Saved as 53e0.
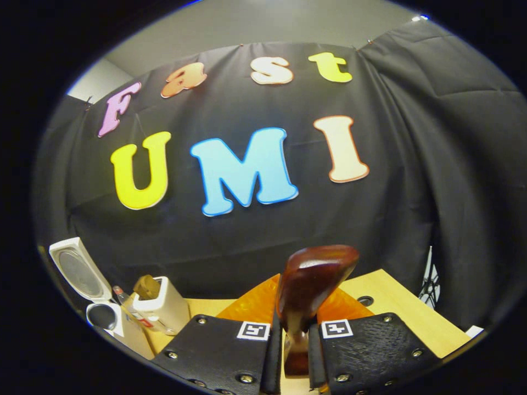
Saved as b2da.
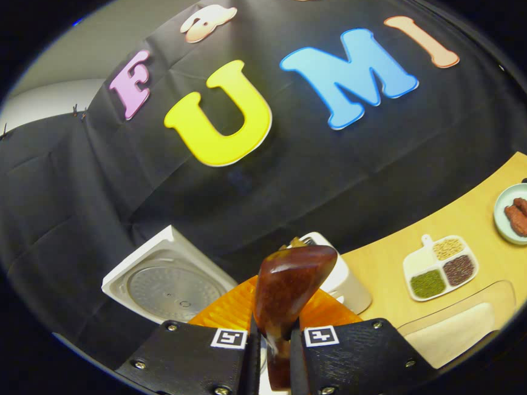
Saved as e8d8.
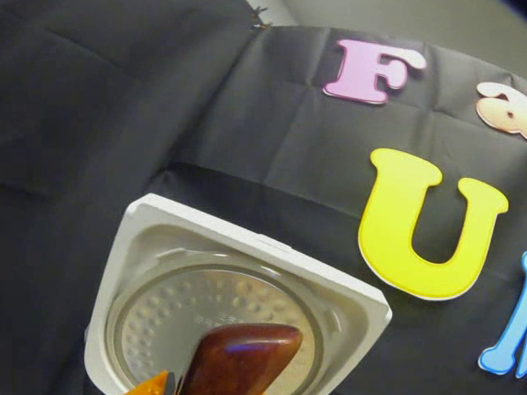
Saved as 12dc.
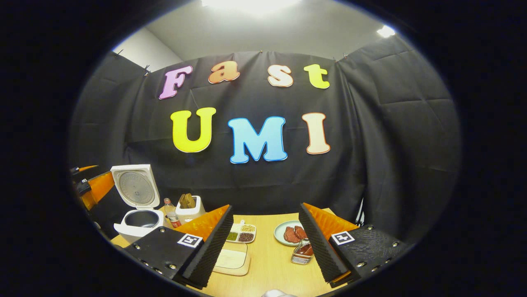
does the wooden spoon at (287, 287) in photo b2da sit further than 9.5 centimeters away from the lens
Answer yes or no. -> No.
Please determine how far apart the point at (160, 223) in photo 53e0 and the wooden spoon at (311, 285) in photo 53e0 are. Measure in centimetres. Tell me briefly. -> roughly 67.2 centimeters
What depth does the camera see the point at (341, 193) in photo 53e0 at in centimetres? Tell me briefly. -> About 59.9 centimeters.
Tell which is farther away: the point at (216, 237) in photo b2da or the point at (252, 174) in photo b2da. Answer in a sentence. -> The point at (216, 237) in photo b2da is further away.
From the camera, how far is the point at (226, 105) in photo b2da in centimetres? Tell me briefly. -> Around 49.7 centimeters.
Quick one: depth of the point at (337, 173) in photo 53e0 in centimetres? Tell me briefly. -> Roughly 59.7 centimeters from the viewpoint.
